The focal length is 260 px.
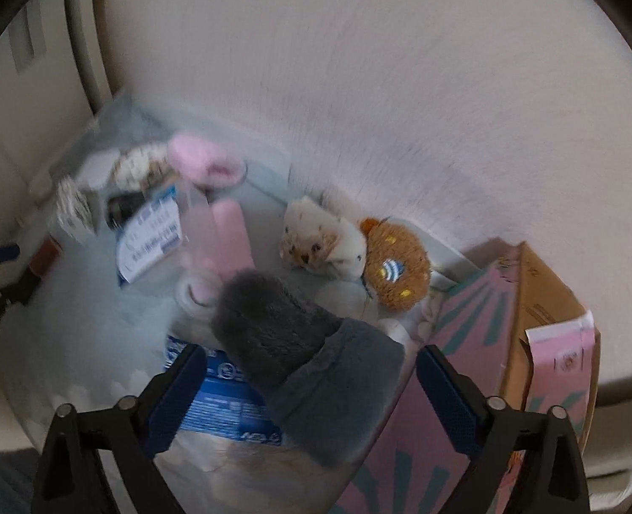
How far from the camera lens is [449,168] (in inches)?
5.90

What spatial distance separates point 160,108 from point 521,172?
1.164 feet

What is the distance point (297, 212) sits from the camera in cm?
18.9

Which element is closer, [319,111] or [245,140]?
[319,111]

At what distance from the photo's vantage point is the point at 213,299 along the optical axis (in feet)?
0.559

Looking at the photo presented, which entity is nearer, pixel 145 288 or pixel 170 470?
pixel 170 470

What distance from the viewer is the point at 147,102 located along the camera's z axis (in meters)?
0.236

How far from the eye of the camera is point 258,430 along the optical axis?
0.134 m

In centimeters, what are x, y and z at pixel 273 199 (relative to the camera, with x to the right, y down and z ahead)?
(-3.8, -5.2, 22.9)

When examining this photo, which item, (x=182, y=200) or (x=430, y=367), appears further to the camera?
(x=182, y=200)

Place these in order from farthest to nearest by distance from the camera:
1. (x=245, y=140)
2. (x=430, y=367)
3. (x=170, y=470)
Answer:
(x=245, y=140)
(x=170, y=470)
(x=430, y=367)

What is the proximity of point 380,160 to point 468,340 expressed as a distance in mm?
138

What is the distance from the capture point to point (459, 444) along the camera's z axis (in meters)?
0.059

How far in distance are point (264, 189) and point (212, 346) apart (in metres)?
0.143

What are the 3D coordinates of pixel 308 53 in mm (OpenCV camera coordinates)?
(-4, -133, 132)

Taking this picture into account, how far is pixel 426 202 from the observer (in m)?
0.181

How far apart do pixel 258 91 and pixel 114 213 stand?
0.160 m

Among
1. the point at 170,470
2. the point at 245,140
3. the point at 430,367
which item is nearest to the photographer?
the point at 430,367

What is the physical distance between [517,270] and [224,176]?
0.244m

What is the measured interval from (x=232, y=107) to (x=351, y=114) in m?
0.112

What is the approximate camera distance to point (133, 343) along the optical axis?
0.153m

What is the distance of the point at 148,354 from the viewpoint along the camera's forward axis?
0.152 m

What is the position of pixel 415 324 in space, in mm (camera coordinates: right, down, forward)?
(83, 55, 201)
